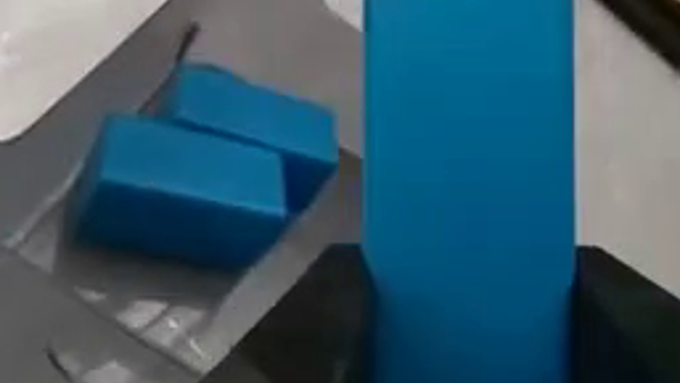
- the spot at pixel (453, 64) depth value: 9 centimeters
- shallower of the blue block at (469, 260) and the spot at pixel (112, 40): the blue block at (469, 260)
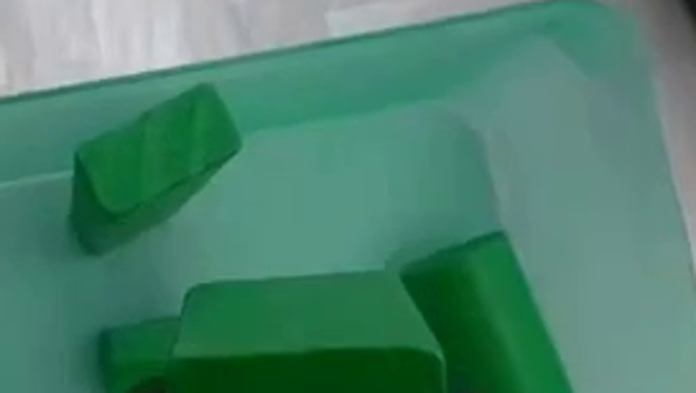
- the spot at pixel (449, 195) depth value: 28 centimeters
